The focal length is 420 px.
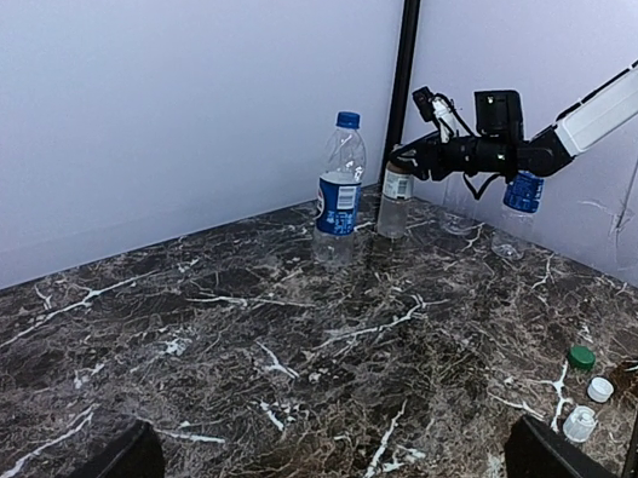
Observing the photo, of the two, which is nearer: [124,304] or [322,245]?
[124,304]

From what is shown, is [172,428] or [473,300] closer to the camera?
[172,428]

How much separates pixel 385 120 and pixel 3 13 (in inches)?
34.95

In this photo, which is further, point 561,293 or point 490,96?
point 561,293

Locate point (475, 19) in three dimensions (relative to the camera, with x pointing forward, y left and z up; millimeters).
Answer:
(832, -365, 512)

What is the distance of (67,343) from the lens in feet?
1.34

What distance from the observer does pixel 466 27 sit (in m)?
0.85

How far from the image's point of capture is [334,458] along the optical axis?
32.9cm

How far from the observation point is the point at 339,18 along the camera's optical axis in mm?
795

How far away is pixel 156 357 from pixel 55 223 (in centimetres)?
29.3

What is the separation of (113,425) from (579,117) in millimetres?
663

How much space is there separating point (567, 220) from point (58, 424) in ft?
3.14

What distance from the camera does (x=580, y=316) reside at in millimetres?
554

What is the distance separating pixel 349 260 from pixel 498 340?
0.823 ft

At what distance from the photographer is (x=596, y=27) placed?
0.64 meters

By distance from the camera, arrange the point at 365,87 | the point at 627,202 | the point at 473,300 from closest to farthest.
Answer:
the point at 473,300
the point at 627,202
the point at 365,87

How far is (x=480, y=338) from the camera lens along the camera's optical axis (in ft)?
1.64

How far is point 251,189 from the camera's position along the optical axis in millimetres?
802

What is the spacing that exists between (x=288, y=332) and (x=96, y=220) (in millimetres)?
358

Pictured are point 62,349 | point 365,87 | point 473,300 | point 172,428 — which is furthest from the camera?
point 365,87

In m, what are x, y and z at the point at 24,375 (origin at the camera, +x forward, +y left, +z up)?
(0.350, 0.313, -0.147)

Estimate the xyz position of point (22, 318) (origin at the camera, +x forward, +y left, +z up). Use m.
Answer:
(0.427, 0.375, -0.103)

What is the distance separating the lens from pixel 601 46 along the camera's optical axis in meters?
0.65
